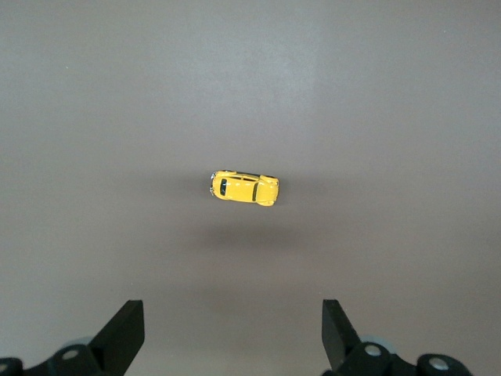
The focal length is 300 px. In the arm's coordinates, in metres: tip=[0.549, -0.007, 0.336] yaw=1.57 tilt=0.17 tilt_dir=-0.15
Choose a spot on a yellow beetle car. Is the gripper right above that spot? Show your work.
Yellow beetle car: at (236, 186)
Spot straight below the gripper: (251, 179)
Gap right in the picture: about -0.023 m
Gap up in the picture: about -0.008 m
Picture right, in the arm's axes = (cos(yaw), sin(yaw)) = (cos(1.57), sin(1.57)) = (0.001, 1.000)
Picture up, in the arm's axes = (-sin(yaw), cos(yaw)) = (-1.000, 0.001)
Move = gap right * picture right + gap up * picture up = -0.023 * (0.001, 1.000) + (-0.008) * (-1.000, 0.001) = (0.008, -0.023) m
Goal = tip + move = (0.549, -0.007) + (0.008, -0.023) = (0.557, -0.030) m
Distance to move = sqrt(0.008^2 + (-0.023)^2) = 0.024 m
Lined up (within 0.02 m)? 0.024 >= 0.02, so no
